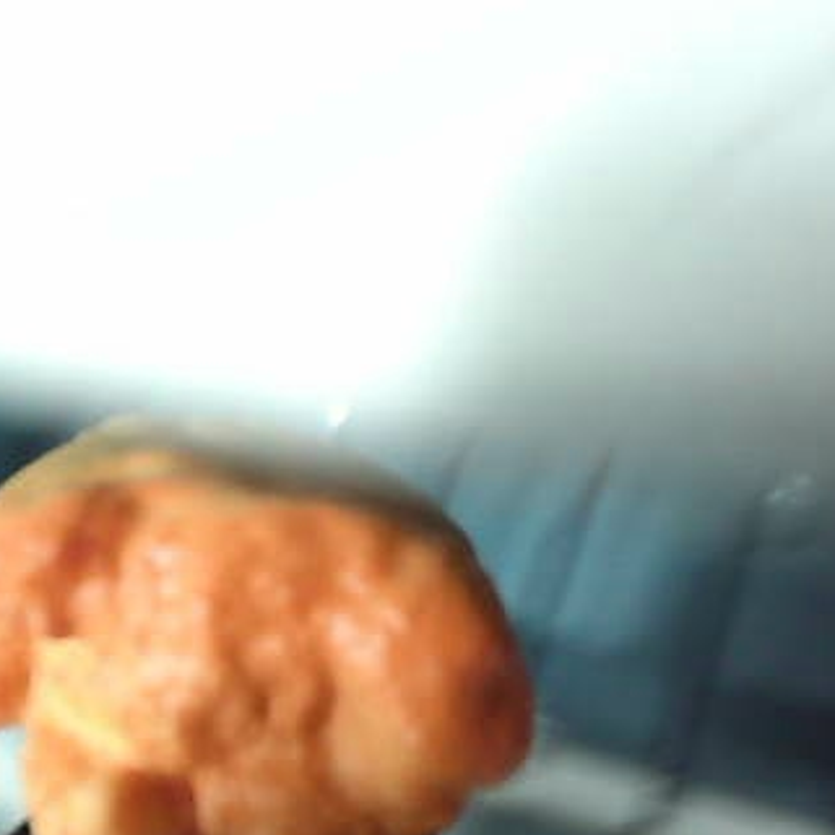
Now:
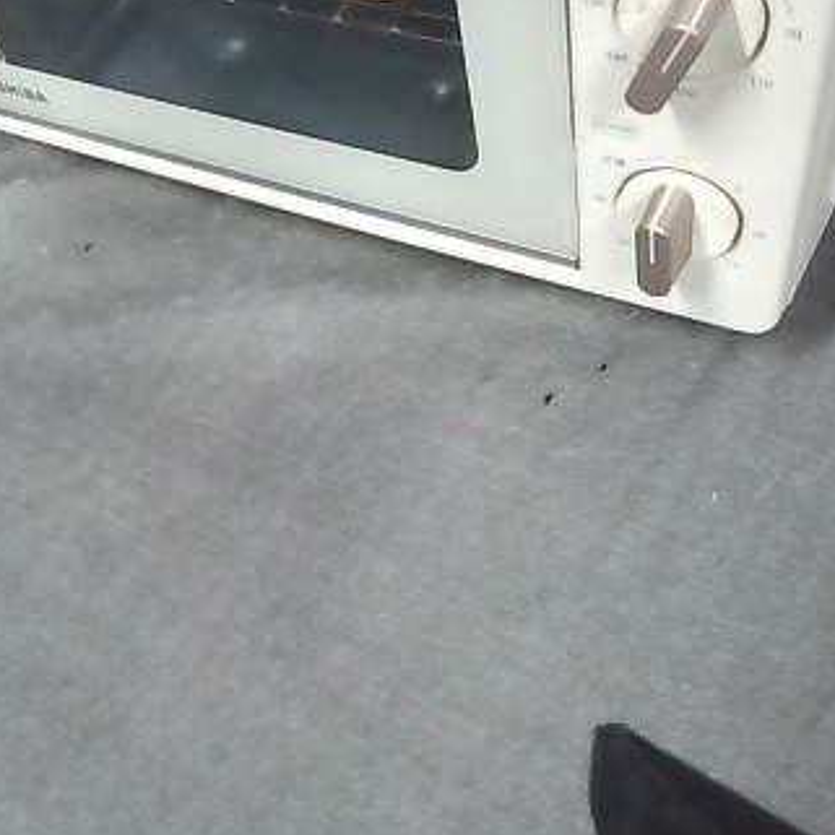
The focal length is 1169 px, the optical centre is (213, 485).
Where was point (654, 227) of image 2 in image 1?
out of view
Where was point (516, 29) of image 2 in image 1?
out of view
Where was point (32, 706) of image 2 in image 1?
out of view
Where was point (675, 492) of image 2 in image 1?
out of view
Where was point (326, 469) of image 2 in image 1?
out of view
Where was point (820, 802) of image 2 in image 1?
out of view
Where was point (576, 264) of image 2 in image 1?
out of view
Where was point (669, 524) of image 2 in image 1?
out of view
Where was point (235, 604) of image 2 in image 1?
out of view
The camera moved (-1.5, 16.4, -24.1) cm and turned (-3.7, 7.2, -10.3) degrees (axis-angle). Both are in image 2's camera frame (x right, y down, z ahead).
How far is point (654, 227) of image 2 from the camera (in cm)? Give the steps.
In image 1: out of view, so can't triangulate
Depth by eye: about 33.3 cm
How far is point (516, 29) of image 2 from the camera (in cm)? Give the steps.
In image 1: out of view, so can't triangulate
Depth by eye: about 32.4 cm
